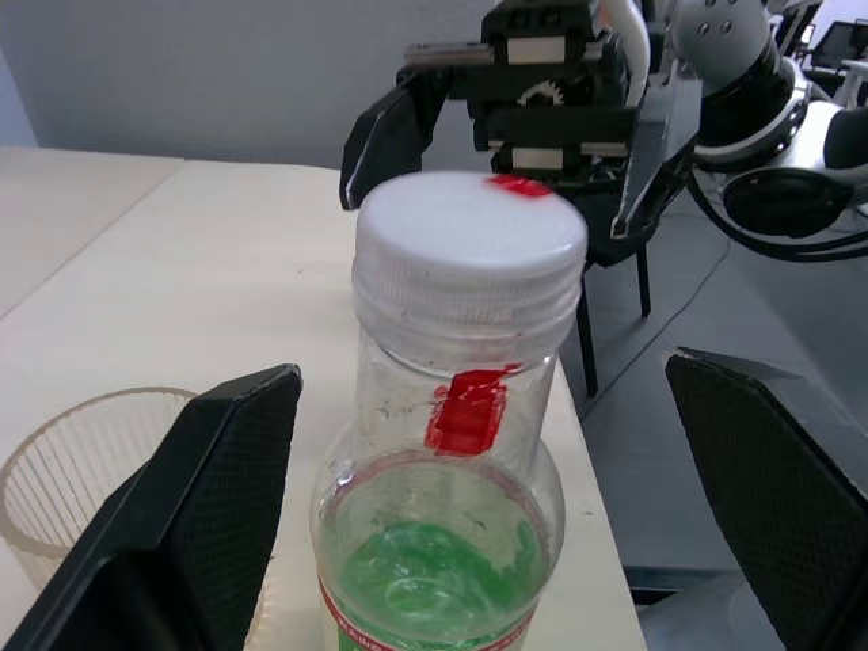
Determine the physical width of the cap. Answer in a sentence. It's about 3.6 cm across.
